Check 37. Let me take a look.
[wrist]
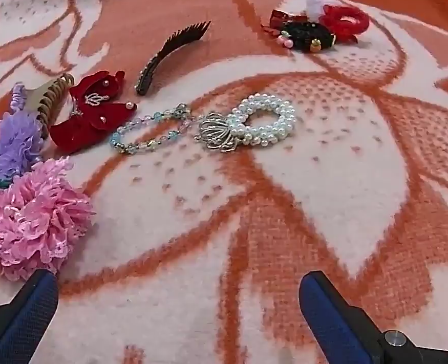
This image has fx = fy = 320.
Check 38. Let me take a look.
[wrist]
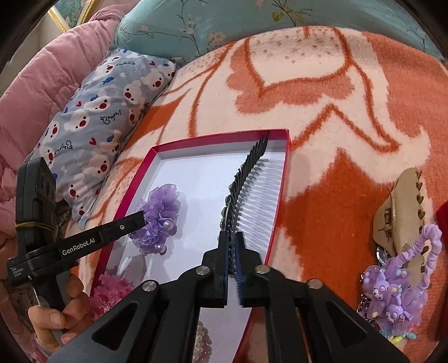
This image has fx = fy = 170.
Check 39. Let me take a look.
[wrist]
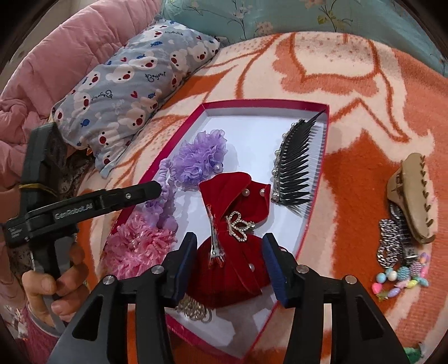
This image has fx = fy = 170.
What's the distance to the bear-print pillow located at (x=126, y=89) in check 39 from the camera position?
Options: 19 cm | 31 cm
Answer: 31 cm
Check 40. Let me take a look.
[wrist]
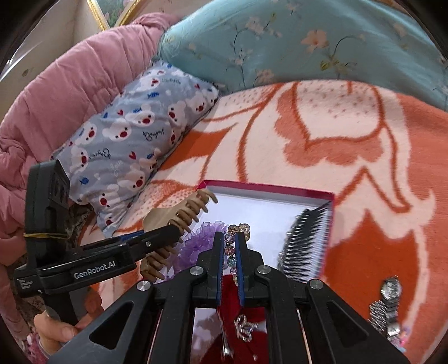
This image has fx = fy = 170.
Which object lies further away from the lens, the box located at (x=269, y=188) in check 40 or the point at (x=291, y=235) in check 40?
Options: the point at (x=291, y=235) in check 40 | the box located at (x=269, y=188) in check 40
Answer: the box located at (x=269, y=188) in check 40
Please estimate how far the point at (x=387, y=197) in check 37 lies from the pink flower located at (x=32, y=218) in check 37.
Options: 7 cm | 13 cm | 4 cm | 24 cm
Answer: 24 cm
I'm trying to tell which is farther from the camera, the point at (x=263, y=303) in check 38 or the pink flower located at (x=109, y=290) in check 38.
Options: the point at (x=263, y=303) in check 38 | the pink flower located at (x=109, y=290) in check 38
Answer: the pink flower located at (x=109, y=290) in check 38
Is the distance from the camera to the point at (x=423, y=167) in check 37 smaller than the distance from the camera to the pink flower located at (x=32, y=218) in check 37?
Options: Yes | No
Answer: No
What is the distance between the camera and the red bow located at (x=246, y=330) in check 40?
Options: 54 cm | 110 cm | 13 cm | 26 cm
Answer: 13 cm
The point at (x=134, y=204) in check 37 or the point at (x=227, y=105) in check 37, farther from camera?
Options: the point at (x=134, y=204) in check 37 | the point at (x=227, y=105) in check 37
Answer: the point at (x=227, y=105) in check 37
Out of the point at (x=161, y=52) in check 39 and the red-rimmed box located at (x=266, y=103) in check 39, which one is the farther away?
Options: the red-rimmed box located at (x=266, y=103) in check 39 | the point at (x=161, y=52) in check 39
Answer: the point at (x=161, y=52) in check 39
